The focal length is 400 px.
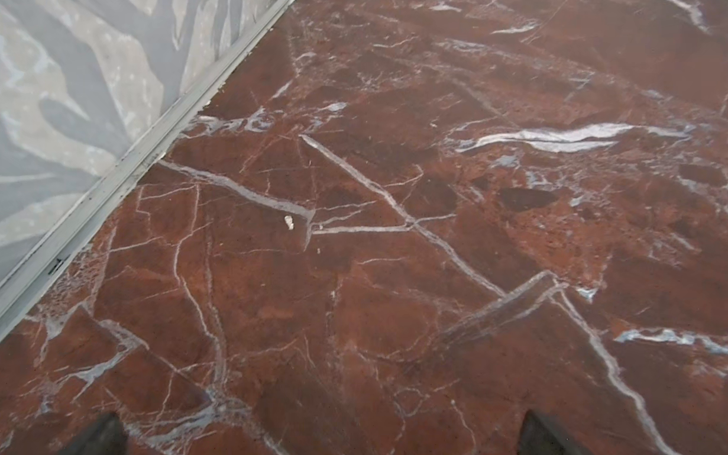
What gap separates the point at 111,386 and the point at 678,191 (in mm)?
276

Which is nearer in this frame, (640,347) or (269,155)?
(640,347)

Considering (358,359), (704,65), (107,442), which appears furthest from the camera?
(704,65)

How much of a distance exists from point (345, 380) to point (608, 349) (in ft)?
0.339

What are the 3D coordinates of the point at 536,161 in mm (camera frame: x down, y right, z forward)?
(-34, 92, 227)

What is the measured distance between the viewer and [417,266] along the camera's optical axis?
190mm

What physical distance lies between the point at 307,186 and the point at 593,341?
0.145 m

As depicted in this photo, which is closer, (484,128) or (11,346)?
(11,346)

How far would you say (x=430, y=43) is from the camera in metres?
0.295

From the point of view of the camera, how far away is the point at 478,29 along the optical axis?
0.304 metres

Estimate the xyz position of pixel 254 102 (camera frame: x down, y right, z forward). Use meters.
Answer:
(-0.080, -0.076, 0.261)

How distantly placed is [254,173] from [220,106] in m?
0.067

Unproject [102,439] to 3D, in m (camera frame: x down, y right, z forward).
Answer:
(0.043, -0.057, 0.082)

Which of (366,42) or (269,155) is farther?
(366,42)

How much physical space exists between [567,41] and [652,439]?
241mm

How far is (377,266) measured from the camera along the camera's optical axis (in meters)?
0.190

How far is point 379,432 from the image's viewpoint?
151mm

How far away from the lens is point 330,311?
0.177 m

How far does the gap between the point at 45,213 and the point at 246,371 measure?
0.669 feet

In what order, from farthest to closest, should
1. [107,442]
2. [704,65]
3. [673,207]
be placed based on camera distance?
[704,65] > [673,207] > [107,442]

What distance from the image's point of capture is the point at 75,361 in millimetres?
163

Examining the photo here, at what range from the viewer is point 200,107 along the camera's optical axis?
283 mm

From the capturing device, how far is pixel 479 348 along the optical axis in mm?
169
